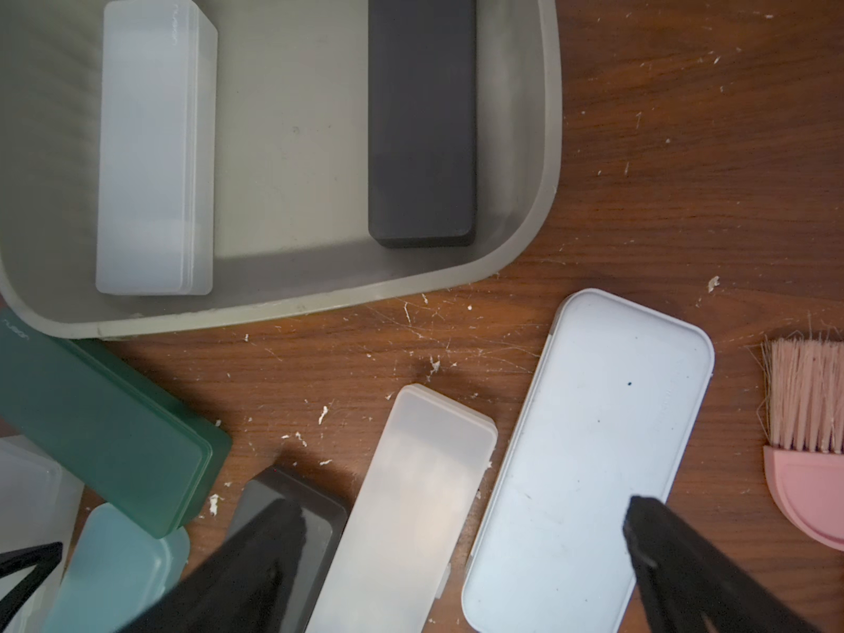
**Question:** Please determine whether the frosted white pencil case at (618, 387) is within 0.08 m of the gripper's fingertips in straight-line distance.
**Answer:** No.

**Question:** Imagine someone sliding the storage box at (301, 260) over to the frosted white pencil case at (618, 387). Right or left, in the image?
**Answer:** Right.

**Question:** To reach the storage box at (301, 260), which vertical direction in the picture must the frosted white pencil case at (618, 387) travel?
**Answer:** Up.

